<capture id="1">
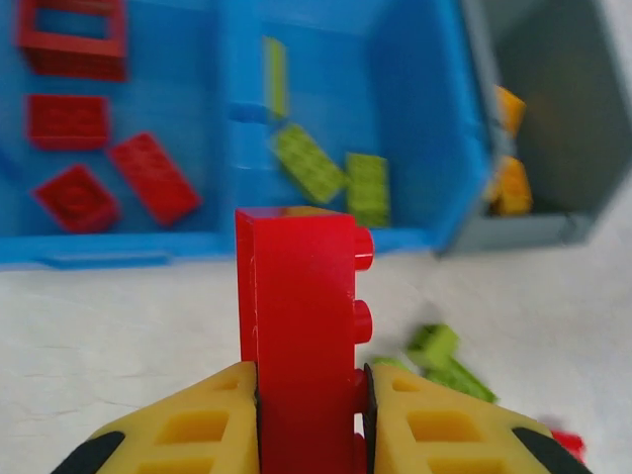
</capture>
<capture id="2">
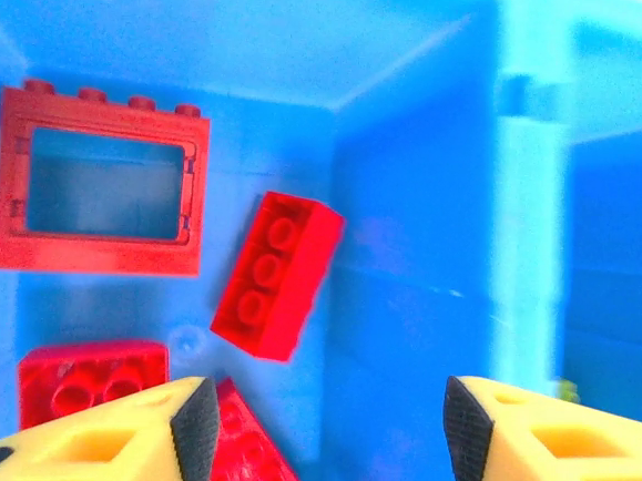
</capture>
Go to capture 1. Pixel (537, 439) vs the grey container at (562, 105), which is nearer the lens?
pixel (537, 439)
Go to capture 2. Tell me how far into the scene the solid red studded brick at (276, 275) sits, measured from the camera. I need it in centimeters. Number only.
17.3
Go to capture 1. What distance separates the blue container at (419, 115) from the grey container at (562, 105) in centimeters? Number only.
15.7
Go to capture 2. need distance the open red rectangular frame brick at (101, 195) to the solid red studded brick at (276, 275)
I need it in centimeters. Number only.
7.6
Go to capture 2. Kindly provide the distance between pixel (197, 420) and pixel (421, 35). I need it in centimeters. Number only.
12.2
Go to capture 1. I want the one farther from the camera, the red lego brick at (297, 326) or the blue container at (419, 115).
blue container
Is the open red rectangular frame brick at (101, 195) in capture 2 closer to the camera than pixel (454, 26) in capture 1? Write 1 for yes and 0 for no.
1
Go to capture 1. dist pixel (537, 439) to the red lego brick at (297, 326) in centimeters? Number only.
4.2
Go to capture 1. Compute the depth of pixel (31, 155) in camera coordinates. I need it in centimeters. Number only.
26.5
